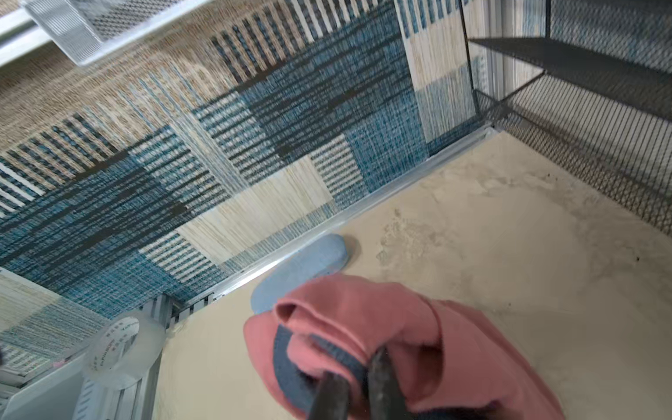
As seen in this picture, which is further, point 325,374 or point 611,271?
point 611,271

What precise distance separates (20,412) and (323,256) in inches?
22.78

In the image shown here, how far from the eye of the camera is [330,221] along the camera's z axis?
23.42 inches

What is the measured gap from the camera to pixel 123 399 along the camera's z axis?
48.3 centimetres

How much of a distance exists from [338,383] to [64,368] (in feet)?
2.38

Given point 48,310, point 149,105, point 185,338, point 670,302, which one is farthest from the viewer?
point 48,310

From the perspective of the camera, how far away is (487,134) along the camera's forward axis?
0.52 meters

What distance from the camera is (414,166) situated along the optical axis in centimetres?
59.4

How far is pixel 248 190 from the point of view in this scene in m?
0.52

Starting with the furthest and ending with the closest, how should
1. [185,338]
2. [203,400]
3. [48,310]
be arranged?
[48,310] > [185,338] > [203,400]

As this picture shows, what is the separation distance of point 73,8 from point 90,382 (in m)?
0.52

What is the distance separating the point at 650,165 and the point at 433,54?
12.66 inches

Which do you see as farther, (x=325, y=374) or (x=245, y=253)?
(x=245, y=253)

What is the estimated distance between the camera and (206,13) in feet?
1.16

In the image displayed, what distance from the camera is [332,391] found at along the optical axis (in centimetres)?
7.4

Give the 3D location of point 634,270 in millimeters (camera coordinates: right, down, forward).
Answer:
(318, 60, 297)

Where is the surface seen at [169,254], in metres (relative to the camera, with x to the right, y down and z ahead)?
(-0.289, 0.071, 0.547)

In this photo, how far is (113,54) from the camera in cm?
35.6

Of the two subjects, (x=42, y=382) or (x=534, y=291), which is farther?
(x=42, y=382)

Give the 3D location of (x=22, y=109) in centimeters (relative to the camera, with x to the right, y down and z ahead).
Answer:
(-36.5, -11.2, 36.7)

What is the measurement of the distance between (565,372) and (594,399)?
0.082ft

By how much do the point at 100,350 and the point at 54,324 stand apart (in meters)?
0.14

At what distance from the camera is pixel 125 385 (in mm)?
489
